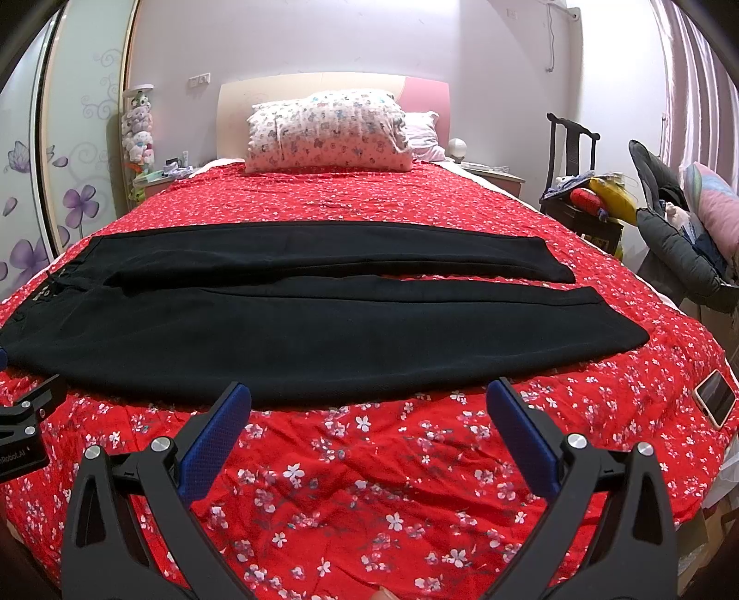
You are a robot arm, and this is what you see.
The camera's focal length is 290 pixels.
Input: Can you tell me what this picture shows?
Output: A bedroom is seen from behind robot grippers, with a pair of black trousers spread across a bed, pillows at the headboard, and a cluttered chair to the right.
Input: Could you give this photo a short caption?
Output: Robot grippers reach toward black trousers laid out on a bed.
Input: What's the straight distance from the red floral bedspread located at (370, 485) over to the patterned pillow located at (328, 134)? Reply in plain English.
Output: Roughly 109.4 cm in a straight line.
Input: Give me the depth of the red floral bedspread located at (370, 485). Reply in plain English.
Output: Its depth is about 11.5 cm.
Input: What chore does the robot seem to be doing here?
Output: Folding black trousers
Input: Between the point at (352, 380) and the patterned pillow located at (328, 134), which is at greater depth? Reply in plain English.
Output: Probably the patterned pillow located at (328, 134).
